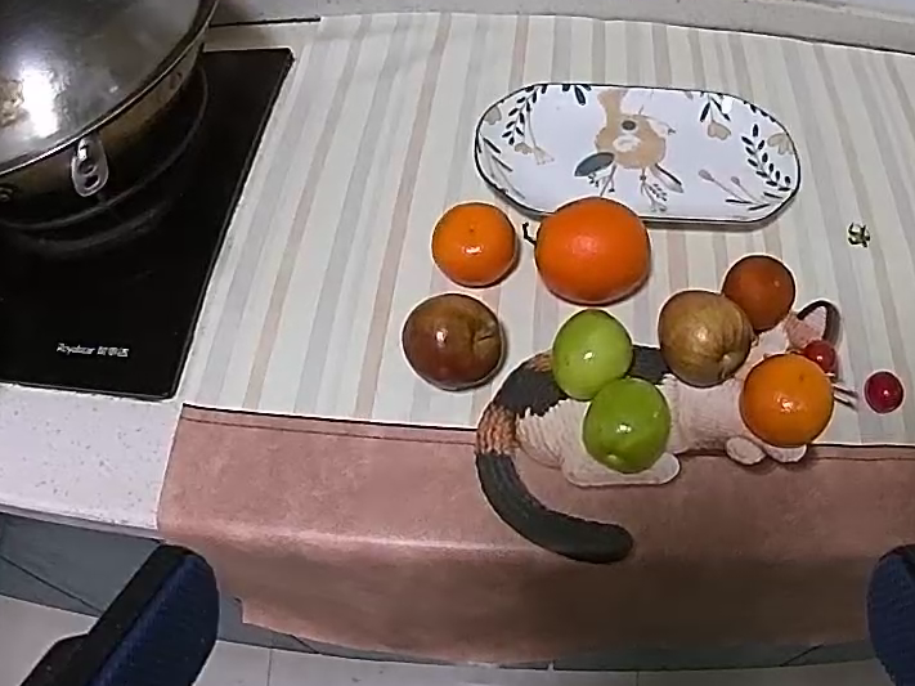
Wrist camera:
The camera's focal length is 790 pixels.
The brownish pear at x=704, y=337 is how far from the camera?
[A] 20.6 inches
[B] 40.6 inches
A
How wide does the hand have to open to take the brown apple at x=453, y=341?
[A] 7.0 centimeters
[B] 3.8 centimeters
A
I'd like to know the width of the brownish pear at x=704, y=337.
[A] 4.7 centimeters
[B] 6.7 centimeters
B
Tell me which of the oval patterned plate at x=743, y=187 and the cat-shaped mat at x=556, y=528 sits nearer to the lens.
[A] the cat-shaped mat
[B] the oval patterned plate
A
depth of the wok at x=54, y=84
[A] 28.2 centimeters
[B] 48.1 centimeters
B
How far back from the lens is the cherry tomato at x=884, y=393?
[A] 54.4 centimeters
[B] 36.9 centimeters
A
